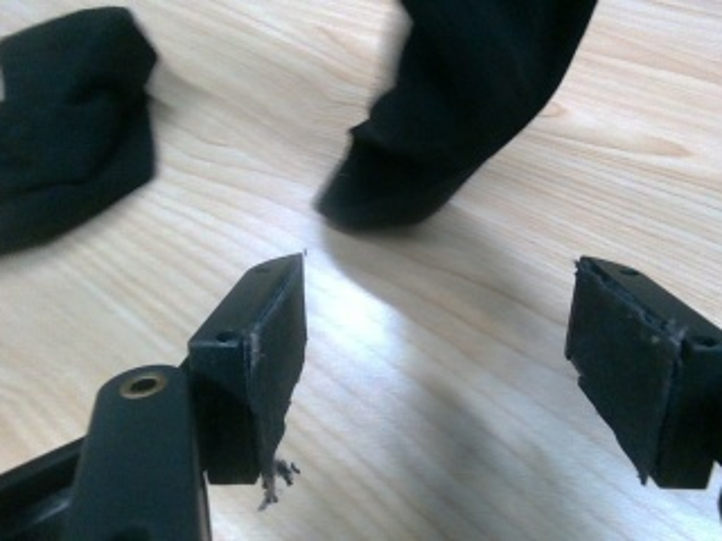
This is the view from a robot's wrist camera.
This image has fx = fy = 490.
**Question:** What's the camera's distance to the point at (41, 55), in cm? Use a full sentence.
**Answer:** The point at (41, 55) lies at roughly 25.7cm from the camera.

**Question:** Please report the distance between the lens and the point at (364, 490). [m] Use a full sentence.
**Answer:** The range from the camera to the point at (364, 490) is 0.124m.

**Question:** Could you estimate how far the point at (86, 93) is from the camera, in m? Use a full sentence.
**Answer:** Relative to the camera, the point at (86, 93) sits at a depth of 0.201m.

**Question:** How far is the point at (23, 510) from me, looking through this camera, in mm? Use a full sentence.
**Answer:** The distance between the lens and the point at (23, 510) is 64mm.

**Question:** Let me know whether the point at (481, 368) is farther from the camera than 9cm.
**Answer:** Yes

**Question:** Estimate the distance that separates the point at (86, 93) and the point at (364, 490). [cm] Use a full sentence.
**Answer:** Measured point to point, the point at (86, 93) and the point at (364, 490) are 18.4cm apart.

